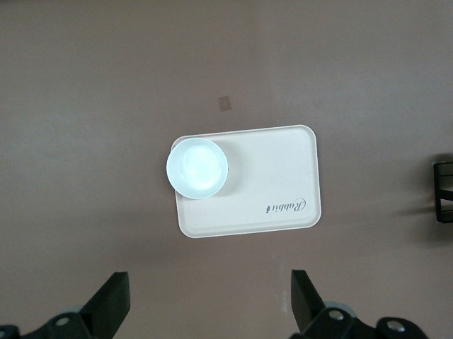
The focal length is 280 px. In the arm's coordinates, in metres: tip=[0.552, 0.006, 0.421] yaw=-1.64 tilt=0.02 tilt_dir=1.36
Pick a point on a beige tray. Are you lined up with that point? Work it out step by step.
Beige tray: at (277, 183)
Where the gripper would land: (228, 184)
Offset right in the image ≈ 0.104 m
Offset up in the image ≈ 0.000 m
Image right, in the arm's axes = (cos(yaw), sin(yaw)) = (cos(-1.64), sin(-1.64)) = (-0.069, -0.998)
Image up, in the arm's axes = (-sin(yaw), cos(yaw)) = (0.998, -0.069)
Move = offset right × image right + offset up × image up = 0.104 × (-0.069, -0.998) + 0.000 × (0.998, -0.069) = (-0.007, -0.104) m
Target = tip + move = (0.552, 0.006) + (-0.007, -0.104) = (0.545, -0.098) m
Length of the move = √((-0.007)² + (-0.104)²) = 0.104 m
Lined up (within 0.02 m)? 0.104 ≥ 0.02, so no
